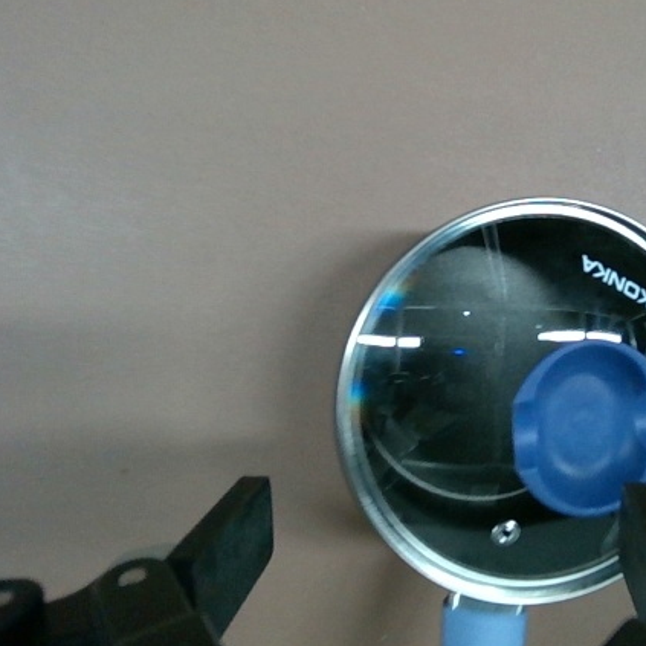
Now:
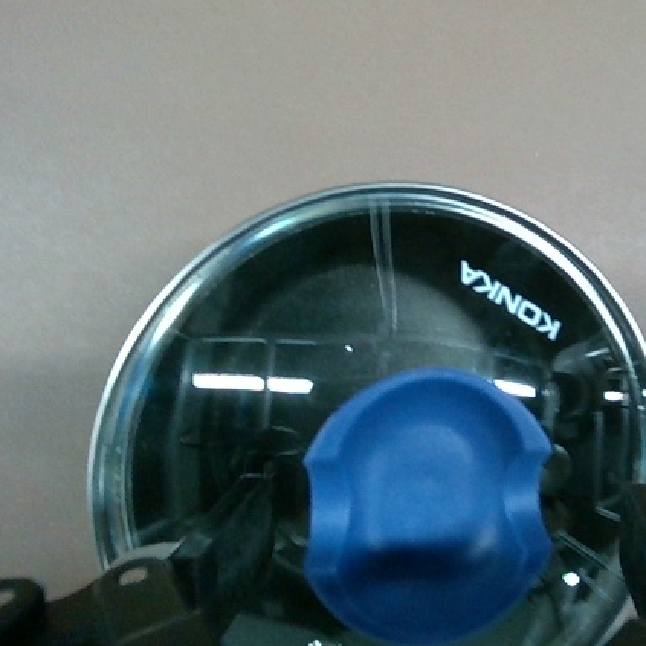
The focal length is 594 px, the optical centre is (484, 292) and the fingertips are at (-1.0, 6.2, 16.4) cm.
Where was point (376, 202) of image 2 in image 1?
[518, 213]
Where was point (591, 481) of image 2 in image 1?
out of view
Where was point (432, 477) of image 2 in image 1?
[587, 409]
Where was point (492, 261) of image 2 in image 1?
[604, 254]
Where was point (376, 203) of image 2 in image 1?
[518, 215]
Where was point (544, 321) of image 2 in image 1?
[642, 295]
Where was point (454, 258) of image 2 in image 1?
[577, 253]
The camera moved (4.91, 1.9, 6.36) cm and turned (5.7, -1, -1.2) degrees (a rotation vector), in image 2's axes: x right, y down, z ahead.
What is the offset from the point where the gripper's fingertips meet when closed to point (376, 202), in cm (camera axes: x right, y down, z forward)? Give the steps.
Same point in image 1: (518, 213)
Lens distortion: small
Corrected for the turn = (518, 213) rotated by (-5.7, 1, 1.2) degrees = (529, 273)
Disparity in x = 529 - 376 = 153 px
Pixels from centre = 529 - 484 = 45 px
Depth = (focal length * move right - pixels from centre * move ahead) / disparity = (594 * 4.91 - 45 * 6.36) / 153 = (2916.54 - 286.2) / 153 = 2630.34 / 153 = 17.2 cm
Right of the camera = (x - centre x) * depth / focal length = (376 - 484) * 17.2 / 594 = -3.1 cm
Down from the camera = (y - centre y) * depth / focal length = (202 - 292) * 17.2 / 594 = -2.6 cm
From the fingertips = (right, down, depth) - fingertips = (-3.1, -2.6, 17.2) - (-1.0, 6.2, 16.4) = (-2.1, -8.8, 0.8) cm
Would the fingertips close on that exact spot? no
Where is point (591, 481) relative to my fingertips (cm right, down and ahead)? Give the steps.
Same point in image 1: out of view, so can't triangulate
Depth by eye ~ 16.6 cm
Right of the camera = (x - centre x) * depth / focal length = (591 - 484) * 16.6 / 594 = 3.0 cm
Down from the camera = (y - centre y) * depth / focal length = (481 - 292) * 16.6 / 594 = 5.3 cm
From the fingertips = (right, down, depth) - fingertips = (3.0, 5.3, 16.6) - (-1.0, 6.2, 16.4) = (4.0, -0.9, 0.2) cm
Would the fingertips close on that exact spot? maybe
